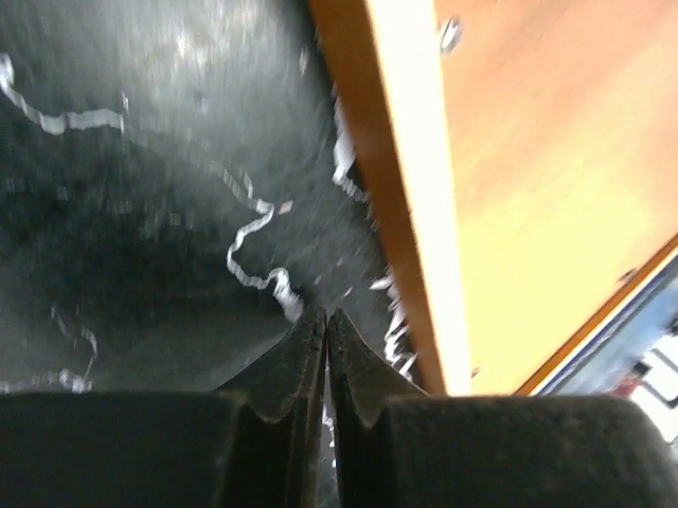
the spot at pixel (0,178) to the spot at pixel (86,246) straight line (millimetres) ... 20
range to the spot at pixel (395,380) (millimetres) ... 86
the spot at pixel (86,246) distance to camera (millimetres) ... 93
